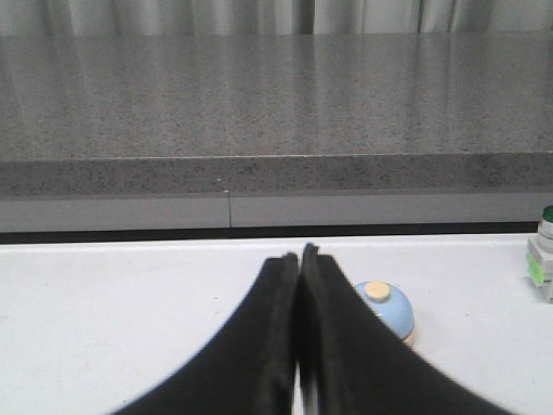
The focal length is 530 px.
Prompt: What distance is point <409, 409> from the camera at?
1) 0.191 m
2) 0.063 m
3) 0.331 m
4) 0.110 m
Response: 2

Prompt: please estimate depth for point <55, 301>
1) 0.186 m
2) 0.487 m
3) 0.301 m
Response: 2

Prompt: how far away is point <492, 11> from the camera in this shot
1) 0.690 m
2) 1.092 m
3) 1.728 m
4) 0.436 m
Response: 2

Prompt: depth of point <137, 3>
1) 1.071 m
2) 1.602 m
Response: 1

